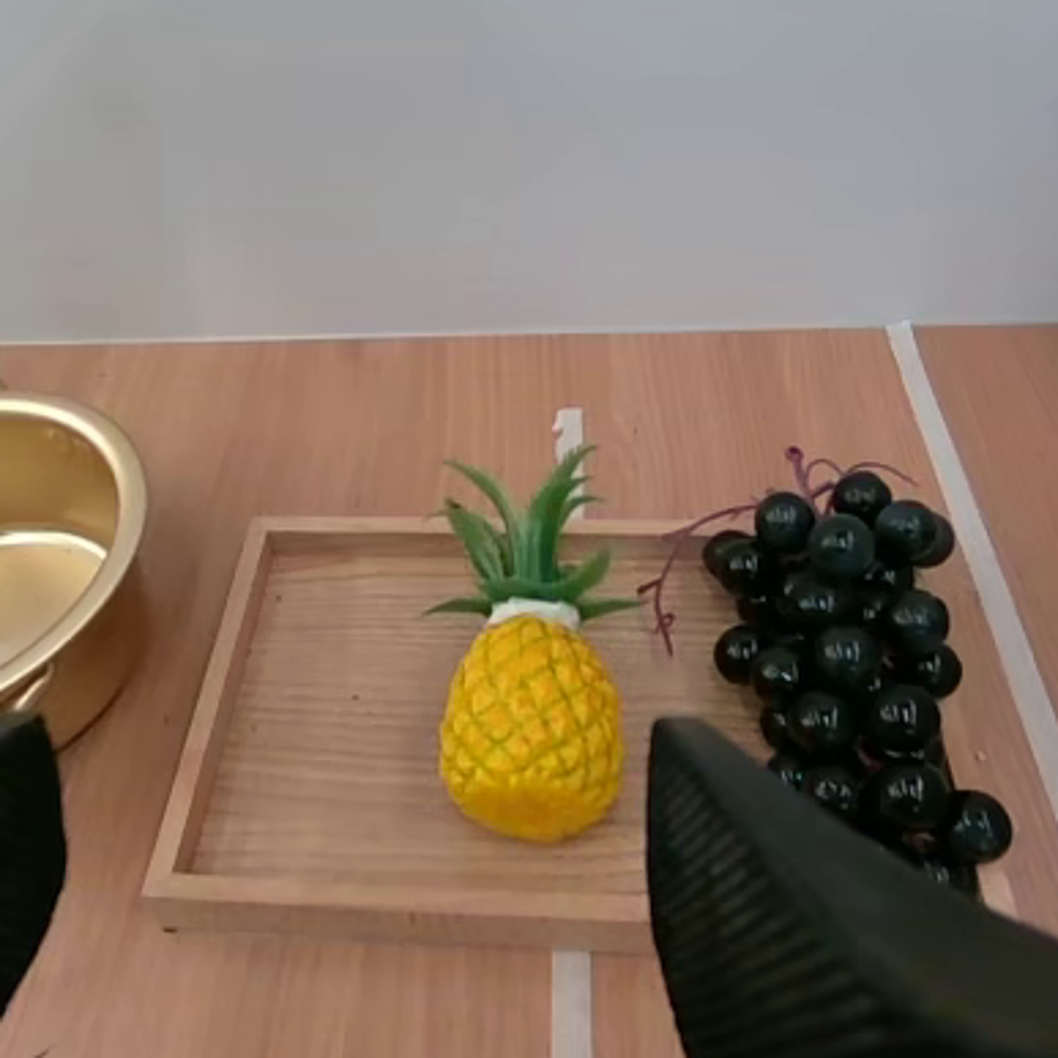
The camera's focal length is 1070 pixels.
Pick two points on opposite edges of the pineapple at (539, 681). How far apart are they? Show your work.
True size ≈ 11.2 cm
Edge pixels: (530, 501), (547, 839)
Size in the image = √((547 − 530)² + (839 − 501)²) = 338 px
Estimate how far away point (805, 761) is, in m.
0.334
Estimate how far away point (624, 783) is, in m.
0.358
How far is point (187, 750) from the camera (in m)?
0.362
